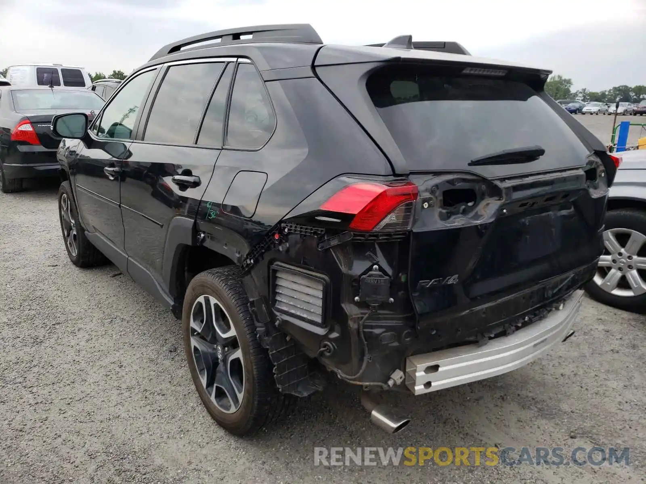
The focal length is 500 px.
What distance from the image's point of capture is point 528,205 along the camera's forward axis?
2.13m

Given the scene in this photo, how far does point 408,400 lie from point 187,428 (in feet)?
4.10

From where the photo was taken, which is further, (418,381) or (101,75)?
(101,75)

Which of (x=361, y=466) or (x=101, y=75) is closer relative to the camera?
(x=361, y=466)

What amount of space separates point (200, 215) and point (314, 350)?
96 centimetres

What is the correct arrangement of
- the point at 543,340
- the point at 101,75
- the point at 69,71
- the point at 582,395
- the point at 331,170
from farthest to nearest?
the point at 101,75
the point at 69,71
the point at 582,395
the point at 543,340
the point at 331,170

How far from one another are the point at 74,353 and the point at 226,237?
1811mm

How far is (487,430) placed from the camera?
8.74 feet

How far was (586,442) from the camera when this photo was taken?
256 cm

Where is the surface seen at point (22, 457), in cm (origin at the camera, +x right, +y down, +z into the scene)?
(-149, 107, 246)

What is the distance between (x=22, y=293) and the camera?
4457 mm

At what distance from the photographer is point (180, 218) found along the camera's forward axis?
2695mm

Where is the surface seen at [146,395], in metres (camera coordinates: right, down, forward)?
(-1.05, 0.92, 2.96)

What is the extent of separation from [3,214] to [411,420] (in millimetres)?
7161

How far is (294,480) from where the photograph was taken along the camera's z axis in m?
2.33

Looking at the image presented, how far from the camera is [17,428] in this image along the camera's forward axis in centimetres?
267

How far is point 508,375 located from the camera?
10.4 ft

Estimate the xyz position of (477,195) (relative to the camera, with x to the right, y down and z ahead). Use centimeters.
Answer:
(61, -19, 198)

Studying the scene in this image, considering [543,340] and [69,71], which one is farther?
[69,71]

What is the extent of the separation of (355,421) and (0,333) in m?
2.78

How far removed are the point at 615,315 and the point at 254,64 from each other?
3393 mm

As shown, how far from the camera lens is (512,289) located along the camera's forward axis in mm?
2164

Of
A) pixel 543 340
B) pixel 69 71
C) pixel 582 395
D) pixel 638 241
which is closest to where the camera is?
pixel 543 340
